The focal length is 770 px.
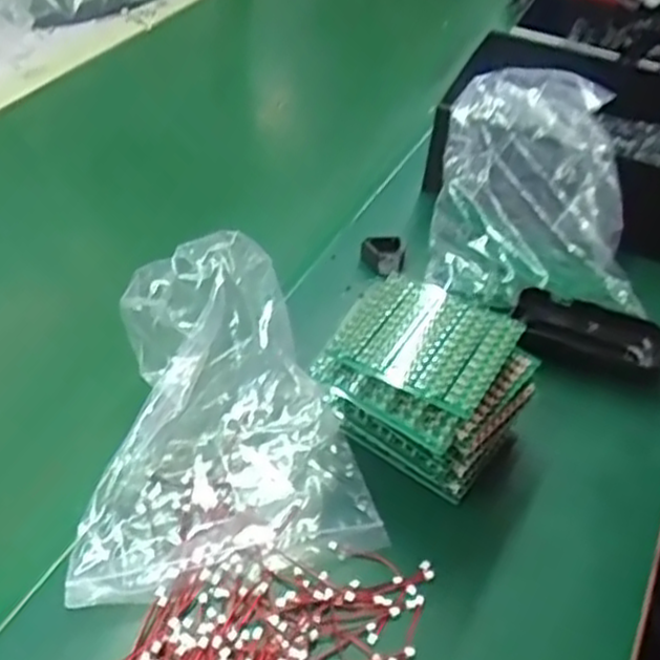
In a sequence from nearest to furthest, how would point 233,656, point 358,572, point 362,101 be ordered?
1. point 233,656
2. point 358,572
3. point 362,101

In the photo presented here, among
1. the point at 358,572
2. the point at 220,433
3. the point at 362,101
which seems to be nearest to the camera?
the point at 358,572

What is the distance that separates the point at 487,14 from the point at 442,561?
31.87 inches

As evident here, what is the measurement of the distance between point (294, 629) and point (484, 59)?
2.165 feet

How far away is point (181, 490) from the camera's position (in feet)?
1.491

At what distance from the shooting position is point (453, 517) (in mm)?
454

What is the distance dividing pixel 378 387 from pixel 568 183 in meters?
0.286

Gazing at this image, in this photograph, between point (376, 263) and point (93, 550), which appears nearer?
point (93, 550)

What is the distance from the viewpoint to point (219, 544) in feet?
1.409

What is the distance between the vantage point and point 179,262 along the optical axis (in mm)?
491

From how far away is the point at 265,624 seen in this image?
0.400m

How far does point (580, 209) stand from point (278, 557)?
0.361 metres

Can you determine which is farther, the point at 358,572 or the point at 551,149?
the point at 551,149

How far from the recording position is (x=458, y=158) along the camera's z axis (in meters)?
0.635

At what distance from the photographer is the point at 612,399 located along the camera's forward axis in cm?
54.1

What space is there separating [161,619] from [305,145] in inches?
42.21

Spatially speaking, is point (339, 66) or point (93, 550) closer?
point (93, 550)

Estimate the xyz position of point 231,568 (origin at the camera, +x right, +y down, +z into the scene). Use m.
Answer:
(-0.054, 0.131, 0.421)

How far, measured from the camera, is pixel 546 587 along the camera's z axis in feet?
1.504

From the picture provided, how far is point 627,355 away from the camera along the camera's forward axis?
0.566m

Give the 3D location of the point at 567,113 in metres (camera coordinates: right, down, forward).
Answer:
(0.189, -0.173, 0.612)

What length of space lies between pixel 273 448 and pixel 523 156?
0.321 metres

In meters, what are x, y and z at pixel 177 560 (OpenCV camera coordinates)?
(-0.083, 0.126, 0.418)
